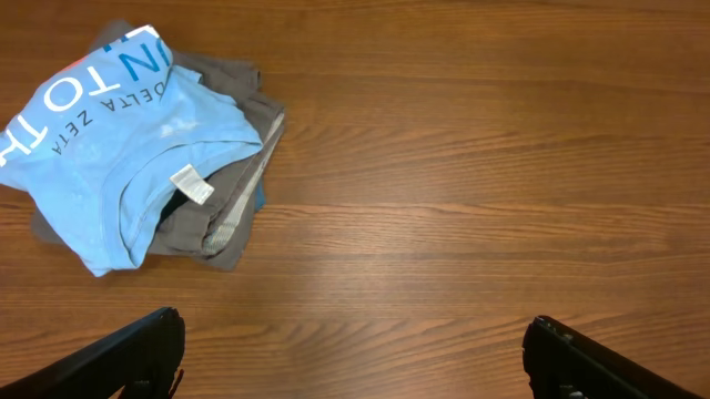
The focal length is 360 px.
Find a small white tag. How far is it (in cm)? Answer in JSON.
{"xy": [191, 185], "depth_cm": 41.2}
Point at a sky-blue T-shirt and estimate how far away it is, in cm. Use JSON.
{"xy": [122, 144], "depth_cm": 38.3}
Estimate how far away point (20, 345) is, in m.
0.436
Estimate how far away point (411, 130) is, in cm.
56.1
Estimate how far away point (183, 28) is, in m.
0.563
